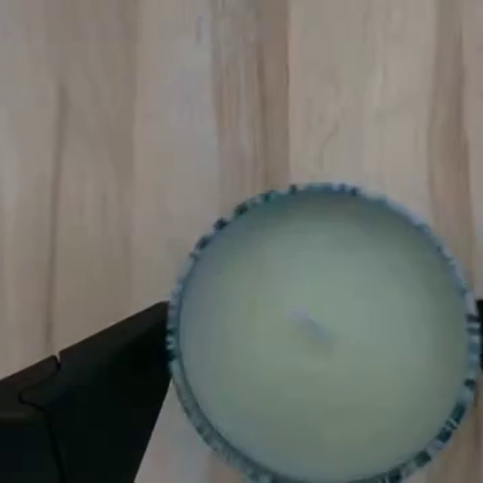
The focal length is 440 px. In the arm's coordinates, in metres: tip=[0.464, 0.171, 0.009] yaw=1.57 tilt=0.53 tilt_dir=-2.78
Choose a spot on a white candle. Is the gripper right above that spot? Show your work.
White candle: pixel (326, 330)
Going straight down, the gripper lands at: (324, 318)
Error right in the picture ≈ 0.002 m
Error up in the picture ≈ -0.002 m
Picture right, in the arm's axes = (cos(yaw), sin(yaw)) = (cos(1.57), sin(1.57)) = (0.001, 1.000)
Picture up, in the arm's axes = (-sin(yaw), cos(yaw)) = (-1.000, 0.001)
Move = error right · picture right + error up · picture up = 0.002 · (0.001, 1.000) + (-0.002) · (-1.000, 0.001) = (0.002, 0.002) m
Target = tip + move = (0.464, 0.171) + (0.002, 0.002) = (0.466, 0.173) m
Length of the move = √(0.002² + 0.002²) = 0.003 m
Lined up (within 0.02 m)? 0.003 < 0.02, so yes
